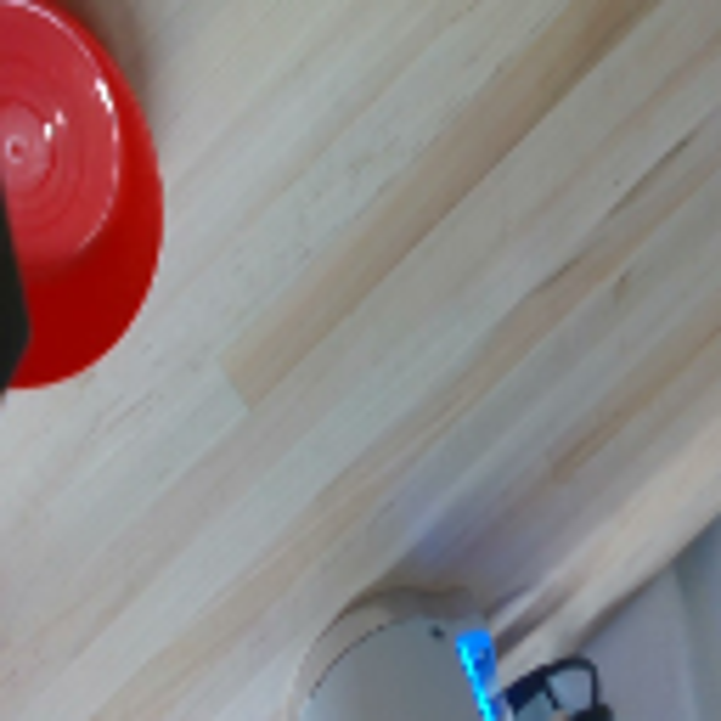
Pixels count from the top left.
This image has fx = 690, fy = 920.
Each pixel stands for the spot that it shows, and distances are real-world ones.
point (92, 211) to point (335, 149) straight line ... 0.12 m
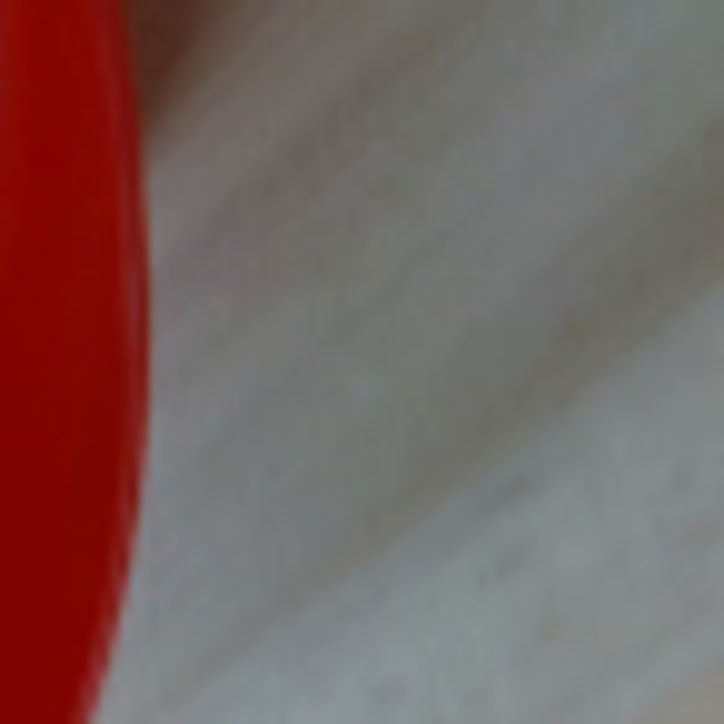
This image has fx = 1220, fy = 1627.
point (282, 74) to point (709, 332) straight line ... 0.05 m
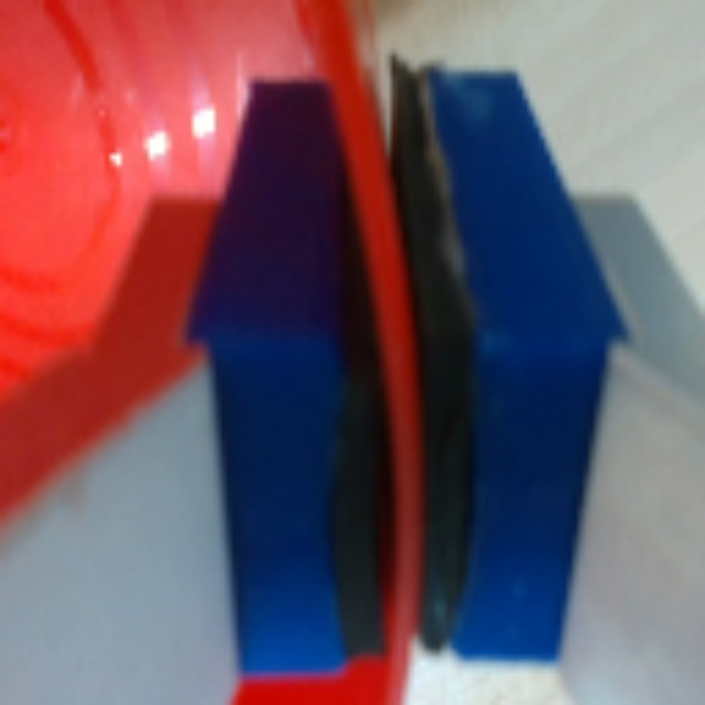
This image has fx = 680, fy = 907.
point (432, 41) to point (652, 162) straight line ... 0.06 m
